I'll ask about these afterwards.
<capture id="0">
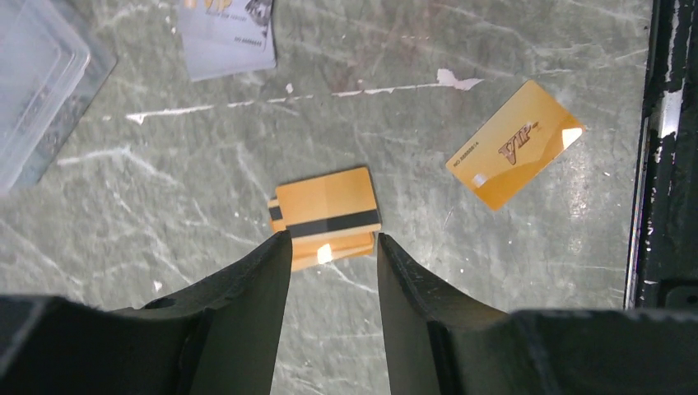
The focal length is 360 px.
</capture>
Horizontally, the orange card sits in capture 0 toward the right.
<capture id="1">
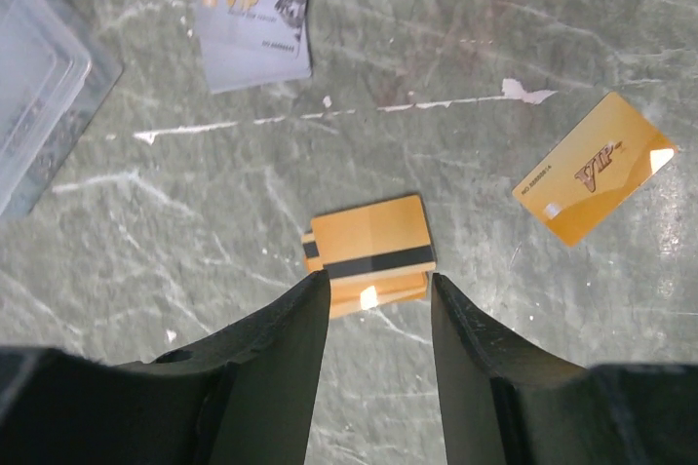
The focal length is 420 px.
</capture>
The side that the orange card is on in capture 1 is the right.
